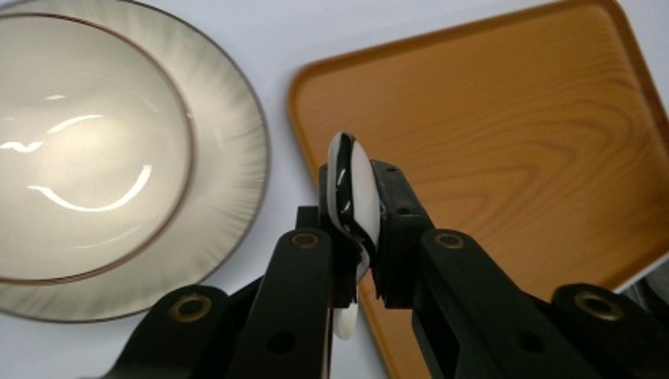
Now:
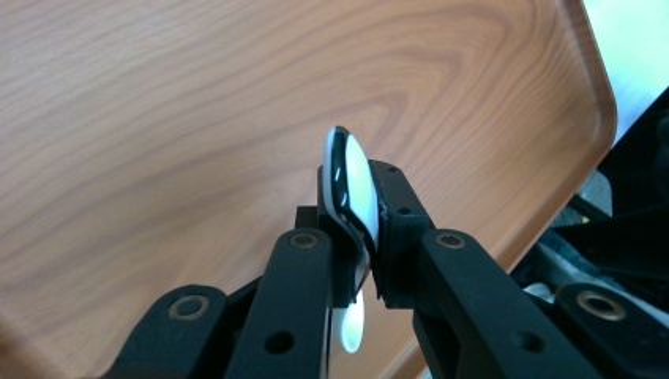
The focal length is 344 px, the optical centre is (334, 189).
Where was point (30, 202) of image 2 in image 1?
hidden
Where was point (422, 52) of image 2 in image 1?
[551, 144]
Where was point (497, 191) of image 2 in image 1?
[595, 243]
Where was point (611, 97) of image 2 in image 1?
out of view
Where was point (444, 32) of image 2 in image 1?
[566, 134]
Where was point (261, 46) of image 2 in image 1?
[466, 128]
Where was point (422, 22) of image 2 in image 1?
[553, 126]
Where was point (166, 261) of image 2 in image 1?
hidden
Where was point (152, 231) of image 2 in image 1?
hidden
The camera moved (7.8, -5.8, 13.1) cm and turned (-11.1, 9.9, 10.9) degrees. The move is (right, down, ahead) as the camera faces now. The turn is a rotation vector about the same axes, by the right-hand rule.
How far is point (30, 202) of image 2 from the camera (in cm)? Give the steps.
Same point in image 1: hidden, so can't triangulate
Estimated depth ≈ 11.8 cm
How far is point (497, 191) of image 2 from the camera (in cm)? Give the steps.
Same point in image 1: (595, 243)
Lens distortion: small
Corrected for the turn = (595, 243) rotated by (11.1, -9.9, -10.9) degrees = (511, 134)
Shift in y = 134 − 191 = -57 px
Pixels from centre = 134 − 189 = -55 px
Depth = (focal length × move down − pixels from centre × move ahead) ÷ shift = (344 × (-5.8) − (-55) × 13.1) ÷ (-57) = (-1995.2 − (-720.5)) ÷ (-57) = -1274.7 ÷ (-57) = 22.4 cm
